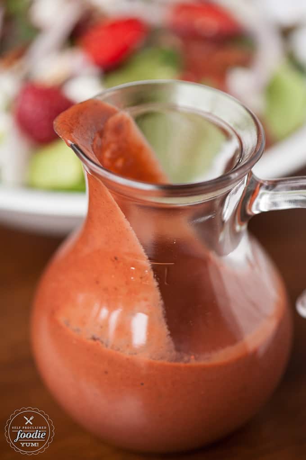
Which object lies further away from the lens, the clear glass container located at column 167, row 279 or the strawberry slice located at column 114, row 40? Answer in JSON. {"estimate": "strawberry slice"}
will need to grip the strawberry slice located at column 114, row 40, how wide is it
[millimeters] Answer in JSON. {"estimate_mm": 20}
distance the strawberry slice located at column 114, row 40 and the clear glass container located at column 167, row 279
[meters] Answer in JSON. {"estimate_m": 0.204}
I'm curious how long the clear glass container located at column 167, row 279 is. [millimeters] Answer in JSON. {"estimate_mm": 94}
